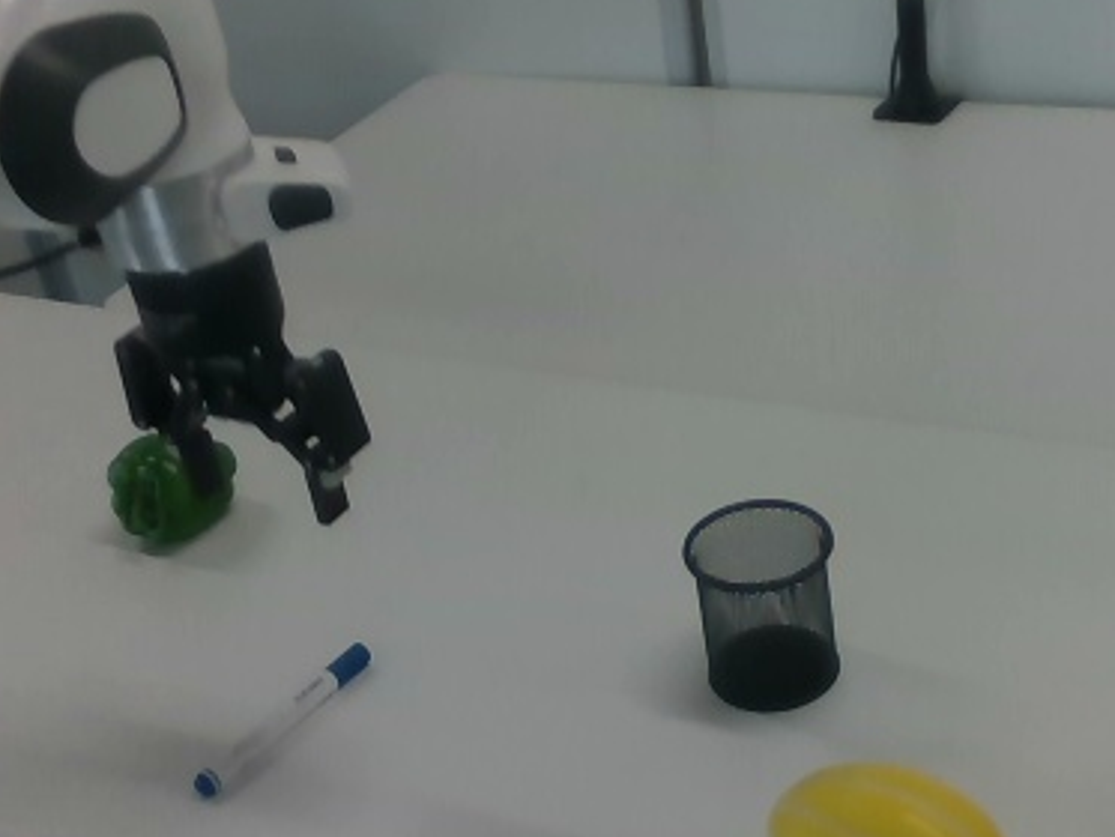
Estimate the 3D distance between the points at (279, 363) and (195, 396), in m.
0.057
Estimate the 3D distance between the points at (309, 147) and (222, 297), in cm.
9.4
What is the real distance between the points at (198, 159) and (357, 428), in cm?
17.1
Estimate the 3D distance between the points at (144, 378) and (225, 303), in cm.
11.1
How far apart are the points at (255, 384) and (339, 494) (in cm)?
7.9
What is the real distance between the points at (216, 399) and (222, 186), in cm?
14.1
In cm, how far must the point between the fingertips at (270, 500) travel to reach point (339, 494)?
5.9
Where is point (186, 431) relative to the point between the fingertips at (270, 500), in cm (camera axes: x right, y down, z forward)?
-4.5, -3.9, -1.1
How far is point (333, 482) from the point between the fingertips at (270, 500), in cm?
6.2
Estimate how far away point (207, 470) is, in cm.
106.2
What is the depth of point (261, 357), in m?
0.970
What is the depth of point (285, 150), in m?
0.954
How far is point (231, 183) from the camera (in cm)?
91.3
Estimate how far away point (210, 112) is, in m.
0.902
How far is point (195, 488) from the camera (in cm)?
105.9
